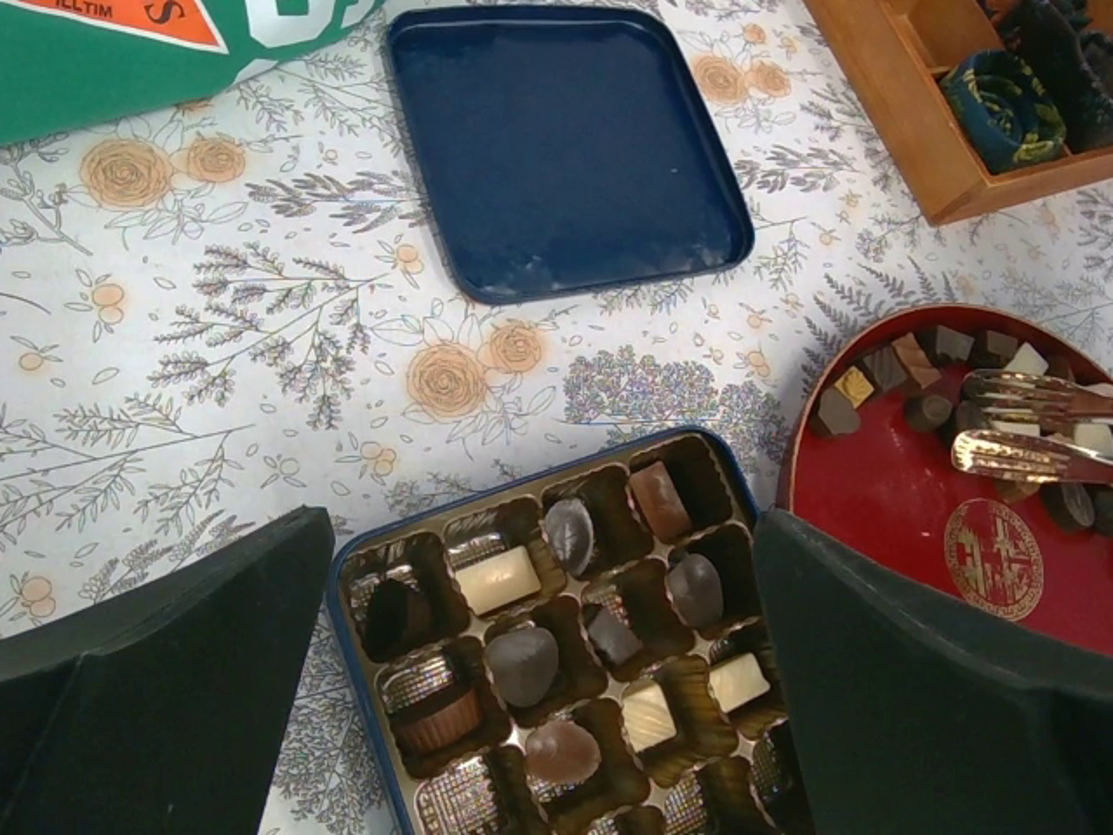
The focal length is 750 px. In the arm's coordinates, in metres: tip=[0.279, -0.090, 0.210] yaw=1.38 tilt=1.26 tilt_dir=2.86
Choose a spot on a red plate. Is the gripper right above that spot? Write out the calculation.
Red plate: at (873, 486)
Where the gripper would land: (427, 620)
Gap right in the picture ~ 0.247 m
Gap up in the picture ~ 0.083 m
Picture right, in the arm's axes = (cos(yaw), sin(yaw)) = (cos(1.38), sin(1.38)) = (0.190, 0.982)
Picture up, in the arm's axes = (-sin(yaw), cos(yaw)) = (-0.982, 0.190)
Move = gap right * picture right + gap up * picture up = 0.247 * (0.190, 0.982) + 0.083 * (-0.982, 0.190) = (-0.035, 0.258) m
New position = tip + move = (0.279, -0.090) + (-0.035, 0.258) = (0.244, 0.168) m
Distance to move = sqrt((-0.035)**2 + 0.258**2) = 0.260 m
Lined up (within 0.02 m)? 0.260 >= 0.02, so no
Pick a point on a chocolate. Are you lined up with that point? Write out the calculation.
Chocolate: at (520, 653)
Where the gripper would land: (427, 620)
Gap right in the picture ~ 0.039 m
Gap up in the picture ~ -0.012 m
Picture right, in the arm's axes = (cos(yaw), sin(yaw)) = (cos(1.38), sin(1.38)) = (0.190, 0.982)
Picture up, in the arm's axes = (-sin(yaw), cos(yaw)) = (-0.982, 0.190)
Move = gap right * picture right + gap up * picture up = 0.039 * (0.190, 0.982) + (-0.012) * (-0.982, 0.190) = (0.019, 0.036) m
New position = tip + move = (0.279, -0.090) + (0.019, 0.036) = (0.298, -0.054) m
Distance to move = sqrt(0.019**2 + 0.036**2) = 0.041 m
Lined up (within 0.02 m)? 0.041 >= 0.02, so no
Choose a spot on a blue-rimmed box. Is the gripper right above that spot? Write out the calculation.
Blue-rimmed box: at (705, 778)
Where the gripper would land: (427, 620)
Gap right in the picture ~ 0.129 m
Gap up in the picture ~ -0.063 m
Picture right, in the arm's axes = (cos(yaw), sin(yaw)) = (cos(1.38), sin(1.38)) = (0.190, 0.982)
Picture up, in the arm's axes = (-sin(yaw), cos(yaw)) = (-0.982, 0.190)
Move = gap right * picture right + gap up * picture up = 0.129 * (0.190, 0.982) + (-0.063) * (-0.982, 0.190) = (0.086, 0.115) m
New position = tip + move = (0.279, -0.090) + (0.086, 0.115) = (0.365, 0.025) m
Distance to move = sqrt(0.086**2 + 0.115**2) = 0.144 m
Lined up (within 0.02 m)? 0.144 >= 0.02, so no
